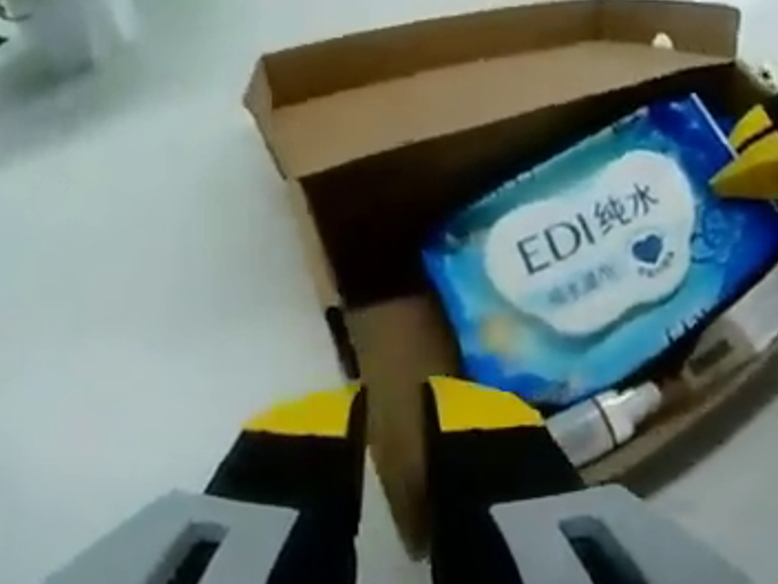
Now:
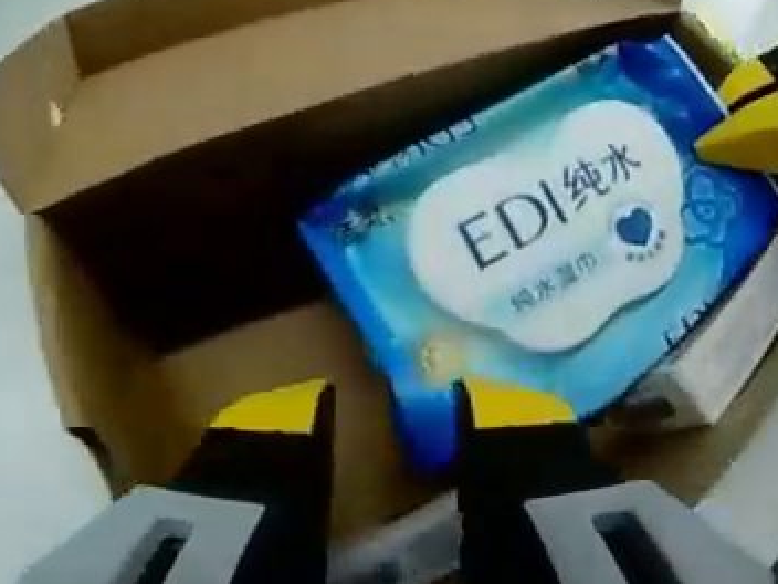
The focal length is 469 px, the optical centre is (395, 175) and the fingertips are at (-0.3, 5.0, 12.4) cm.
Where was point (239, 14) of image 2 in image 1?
[395, 67]
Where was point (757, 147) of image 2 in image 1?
[758, 179]
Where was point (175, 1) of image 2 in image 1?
[347, 54]
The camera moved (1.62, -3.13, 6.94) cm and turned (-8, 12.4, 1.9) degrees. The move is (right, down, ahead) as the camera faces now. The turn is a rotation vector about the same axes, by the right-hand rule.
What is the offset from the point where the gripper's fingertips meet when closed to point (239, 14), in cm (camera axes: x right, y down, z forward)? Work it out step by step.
In image 1: (395, 67)
Lens distortion: too large to triangulate
Estimated depth ≈ 24.8 cm
Right of the camera ≈ -8.9 cm
Down from the camera ≈ -9.3 cm
From the fingertips = (right, down, depth) - fingertips = (-8.9, -9.3, 24.8) - (-0.3, 5.0, 12.4) = (-8.6, -14.3, 12.4) cm
Between the fingers? no
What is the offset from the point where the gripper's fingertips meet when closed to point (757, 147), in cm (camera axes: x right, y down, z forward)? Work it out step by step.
In image 1: (758, 179)
Lens distortion: too large to triangulate
Estimated depth ≈ 13.8 cm
Right of the camera ≈ 13.7 cm
Down from the camera ≈ -1.1 cm
From the fingertips = (right, down, depth) - fingertips = (13.7, -1.1, 13.8) - (-0.3, 5.0, 12.4) = (14.0, -6.1, 1.4) cm
Between the fingers? no
